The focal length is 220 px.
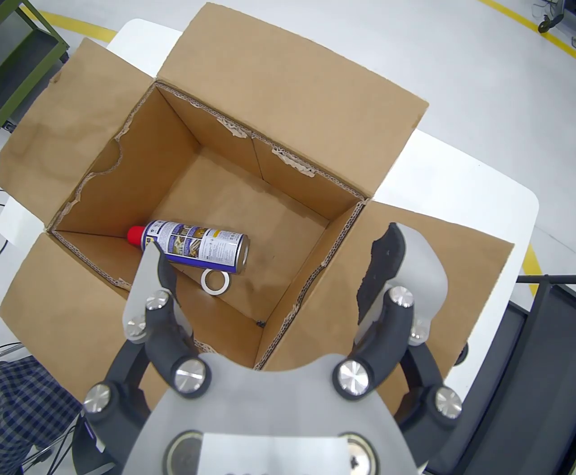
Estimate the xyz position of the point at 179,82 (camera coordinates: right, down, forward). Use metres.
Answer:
(-0.120, -0.182, 0.257)

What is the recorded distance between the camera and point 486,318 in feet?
1.145

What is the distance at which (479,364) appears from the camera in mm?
341

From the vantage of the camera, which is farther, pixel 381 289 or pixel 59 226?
pixel 59 226

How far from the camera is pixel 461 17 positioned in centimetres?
115.6

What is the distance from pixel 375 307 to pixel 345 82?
0.245m

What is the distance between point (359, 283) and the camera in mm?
205

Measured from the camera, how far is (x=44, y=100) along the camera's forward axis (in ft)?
0.832

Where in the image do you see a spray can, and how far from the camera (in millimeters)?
(198, 245), 326 millimeters

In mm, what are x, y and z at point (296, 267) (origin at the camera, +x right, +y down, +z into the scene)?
(32, 65, 380)

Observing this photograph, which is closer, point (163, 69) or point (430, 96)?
point (163, 69)

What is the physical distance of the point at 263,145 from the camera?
0.860ft

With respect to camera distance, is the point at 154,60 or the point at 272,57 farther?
the point at 154,60

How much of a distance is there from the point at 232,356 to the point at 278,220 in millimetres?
225

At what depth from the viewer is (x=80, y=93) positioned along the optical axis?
25.7cm

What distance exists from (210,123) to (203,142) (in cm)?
11.7

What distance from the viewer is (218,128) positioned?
0.290 m

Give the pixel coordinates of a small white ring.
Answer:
[214,283]

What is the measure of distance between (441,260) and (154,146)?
393mm
